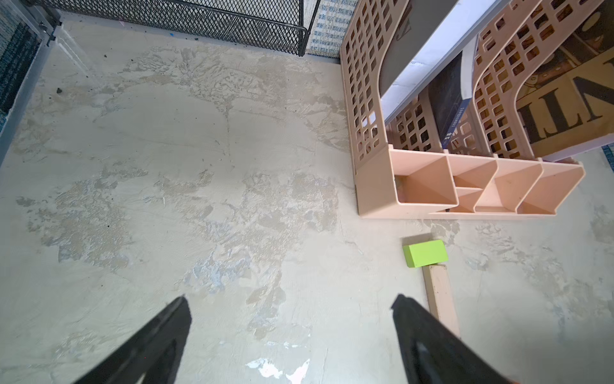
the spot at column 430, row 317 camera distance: 8cm
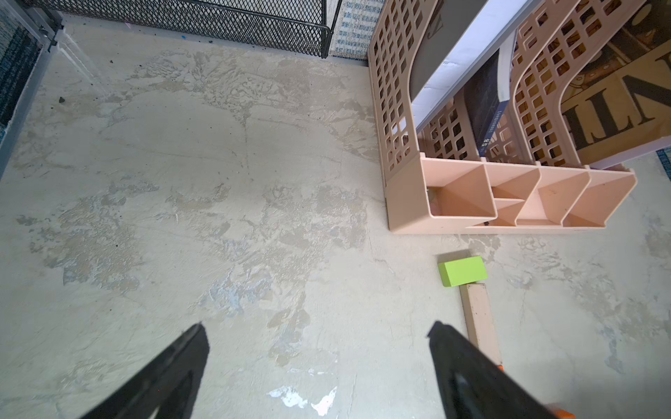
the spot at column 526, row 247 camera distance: 36cm
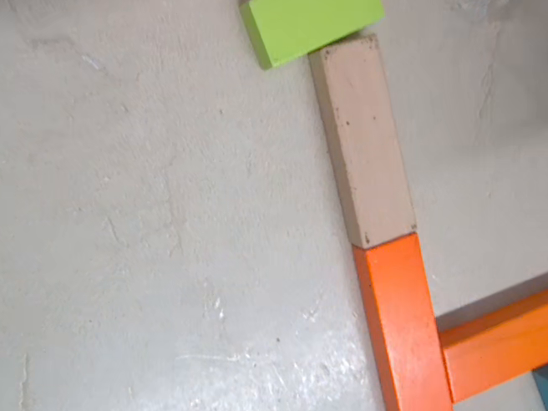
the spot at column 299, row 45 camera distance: 25cm
